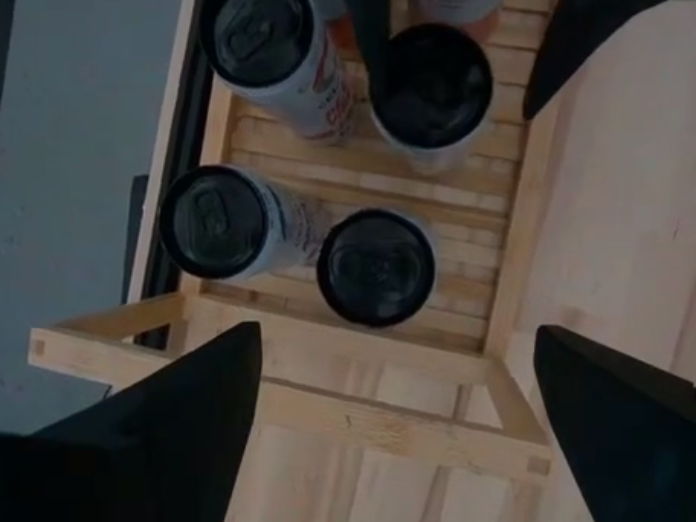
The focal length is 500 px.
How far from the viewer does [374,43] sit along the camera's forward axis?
19.2 cm

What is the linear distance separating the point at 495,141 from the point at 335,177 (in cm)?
12.4

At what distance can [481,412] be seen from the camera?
376 millimetres

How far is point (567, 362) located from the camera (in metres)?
0.092

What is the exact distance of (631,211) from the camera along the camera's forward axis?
352mm

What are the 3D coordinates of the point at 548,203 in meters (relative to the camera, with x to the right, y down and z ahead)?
(0.149, -0.043, 0.362)

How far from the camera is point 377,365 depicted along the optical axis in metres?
0.389

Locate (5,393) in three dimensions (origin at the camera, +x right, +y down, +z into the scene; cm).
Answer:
(-92.1, 35.6, 135.0)

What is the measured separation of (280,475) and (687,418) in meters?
0.388

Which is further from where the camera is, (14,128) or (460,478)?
(14,128)

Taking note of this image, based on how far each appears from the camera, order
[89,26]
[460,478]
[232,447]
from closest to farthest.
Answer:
1. [232,447]
2. [460,478]
3. [89,26]

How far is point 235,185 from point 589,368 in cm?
18.8

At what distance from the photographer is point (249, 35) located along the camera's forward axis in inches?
9.19

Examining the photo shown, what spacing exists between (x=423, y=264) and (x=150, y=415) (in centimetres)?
17.1

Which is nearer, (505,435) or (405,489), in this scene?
(505,435)

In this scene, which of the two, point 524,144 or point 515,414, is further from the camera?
point 524,144

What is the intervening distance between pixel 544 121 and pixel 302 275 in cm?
21.2

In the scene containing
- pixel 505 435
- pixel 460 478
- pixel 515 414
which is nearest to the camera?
pixel 505 435

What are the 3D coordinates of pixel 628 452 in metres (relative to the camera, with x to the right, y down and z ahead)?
(0.044, 0.030, 0.076)

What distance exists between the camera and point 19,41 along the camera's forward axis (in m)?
1.322

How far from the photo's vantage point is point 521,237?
1.150 feet

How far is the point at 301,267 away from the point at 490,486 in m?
0.226

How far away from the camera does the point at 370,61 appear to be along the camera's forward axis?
20.0 centimetres
